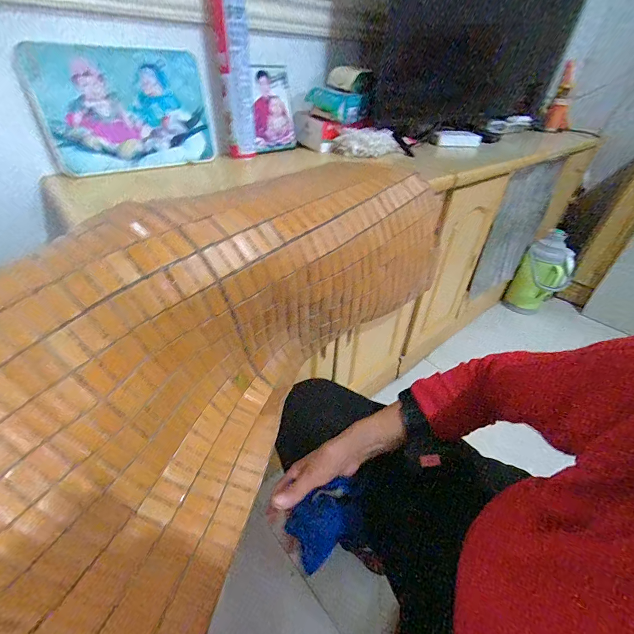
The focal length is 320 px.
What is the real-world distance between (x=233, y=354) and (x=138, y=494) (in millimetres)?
205

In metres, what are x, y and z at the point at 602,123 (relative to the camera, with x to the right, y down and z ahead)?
(1.752, -1.183, 1.986)

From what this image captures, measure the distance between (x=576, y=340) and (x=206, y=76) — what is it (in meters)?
1.851

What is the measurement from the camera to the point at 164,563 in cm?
32.1

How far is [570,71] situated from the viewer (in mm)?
1563

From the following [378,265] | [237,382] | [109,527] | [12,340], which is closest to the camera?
[12,340]

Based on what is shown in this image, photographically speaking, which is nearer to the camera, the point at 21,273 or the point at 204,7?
the point at 21,273

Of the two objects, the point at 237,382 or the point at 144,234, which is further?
the point at 237,382

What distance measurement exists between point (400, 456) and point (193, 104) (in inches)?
30.28

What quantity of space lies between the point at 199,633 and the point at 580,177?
2014 mm

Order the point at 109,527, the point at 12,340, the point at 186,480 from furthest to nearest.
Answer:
the point at 186,480
the point at 109,527
the point at 12,340

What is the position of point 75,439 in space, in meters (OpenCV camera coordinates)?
(-0.255, 0.130, 0.335)

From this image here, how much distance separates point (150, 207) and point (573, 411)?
0.575m

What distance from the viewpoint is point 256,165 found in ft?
2.678

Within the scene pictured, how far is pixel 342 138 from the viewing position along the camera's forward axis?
0.845m

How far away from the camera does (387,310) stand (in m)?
0.707

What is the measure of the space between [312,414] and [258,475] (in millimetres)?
125

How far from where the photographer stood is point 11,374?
30.9cm

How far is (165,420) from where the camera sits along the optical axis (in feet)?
1.344

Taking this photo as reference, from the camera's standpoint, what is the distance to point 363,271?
580 mm

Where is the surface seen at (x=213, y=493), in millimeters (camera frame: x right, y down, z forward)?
(-132, 226, 403)

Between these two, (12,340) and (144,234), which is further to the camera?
(144,234)

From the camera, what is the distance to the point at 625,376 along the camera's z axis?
0.332m
